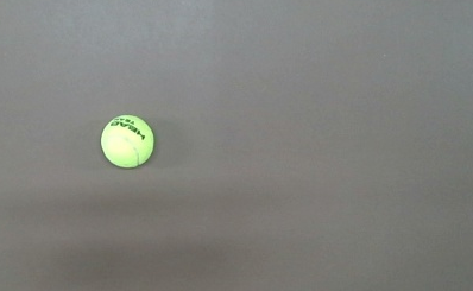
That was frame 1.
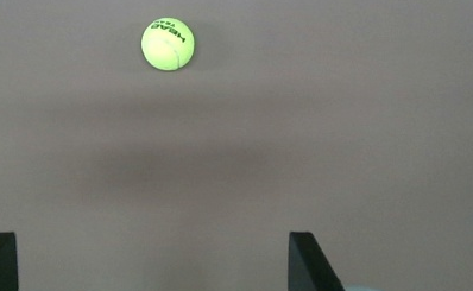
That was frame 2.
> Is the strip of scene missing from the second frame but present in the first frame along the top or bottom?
Top.
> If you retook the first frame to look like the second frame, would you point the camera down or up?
Down.
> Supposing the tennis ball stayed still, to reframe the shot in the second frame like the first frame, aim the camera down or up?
Up.
